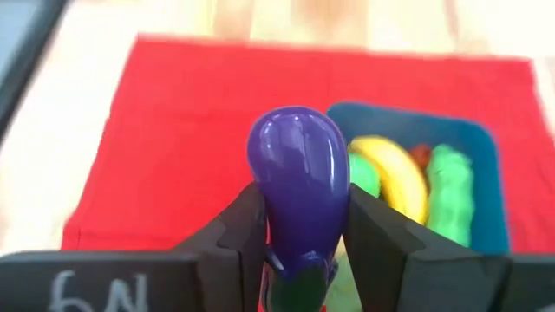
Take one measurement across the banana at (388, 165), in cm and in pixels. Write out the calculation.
Physical size ≈ 7.8 cm
Opposite edges: (367, 136), (426, 216)
Size in pixels = √((426 - 367)² + (216 - 136)²) = 99 px
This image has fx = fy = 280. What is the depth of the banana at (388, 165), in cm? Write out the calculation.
Depth = focal length · physical size / size in pixels = 280 · 7.8 / 99 = 22.1 cm
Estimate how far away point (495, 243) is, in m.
0.181
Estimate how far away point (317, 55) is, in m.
0.310
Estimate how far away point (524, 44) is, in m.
0.318
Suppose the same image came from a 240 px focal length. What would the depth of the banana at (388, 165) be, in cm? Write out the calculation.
Depth = focal length · physical size / size in pixels = 240 · 7.8 / 99 = 18.9 cm
